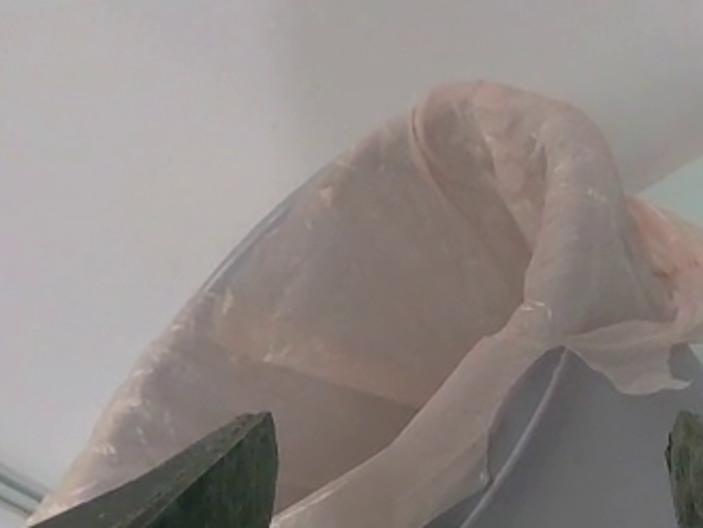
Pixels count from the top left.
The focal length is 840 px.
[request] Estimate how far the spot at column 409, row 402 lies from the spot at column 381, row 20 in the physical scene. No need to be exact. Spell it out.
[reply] thirty-three centimetres
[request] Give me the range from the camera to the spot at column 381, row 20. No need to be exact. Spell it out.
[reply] sixty-three centimetres
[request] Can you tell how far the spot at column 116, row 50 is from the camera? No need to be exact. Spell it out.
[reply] sixty-eight centimetres
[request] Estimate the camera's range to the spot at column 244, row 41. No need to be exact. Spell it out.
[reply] sixty-six centimetres
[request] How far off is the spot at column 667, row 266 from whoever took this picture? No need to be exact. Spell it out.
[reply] twenty-five centimetres
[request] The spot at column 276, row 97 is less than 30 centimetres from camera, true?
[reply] nope
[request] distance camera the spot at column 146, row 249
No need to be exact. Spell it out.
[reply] eighty centimetres
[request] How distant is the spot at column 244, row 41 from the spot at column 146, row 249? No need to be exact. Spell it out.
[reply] twenty-three centimetres
